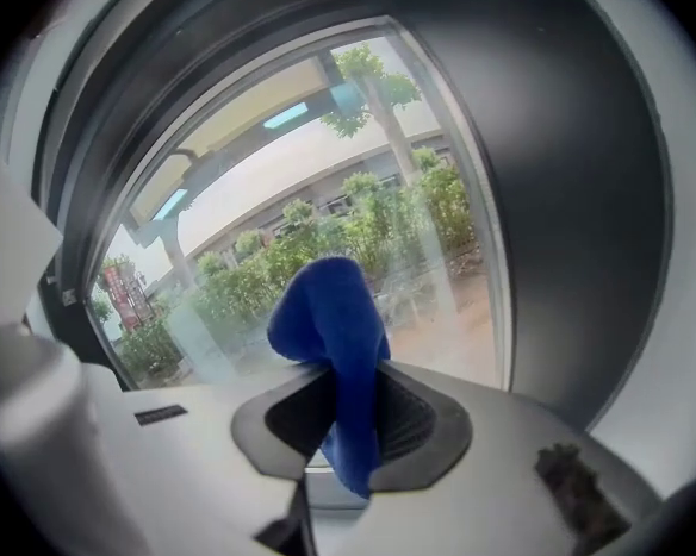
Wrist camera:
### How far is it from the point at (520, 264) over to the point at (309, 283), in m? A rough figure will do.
0.16 metres

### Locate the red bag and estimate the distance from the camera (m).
I don't see the red bag anywhere in the frame.

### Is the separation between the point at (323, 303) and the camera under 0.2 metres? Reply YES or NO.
YES

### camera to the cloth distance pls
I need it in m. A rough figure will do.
0.10 metres

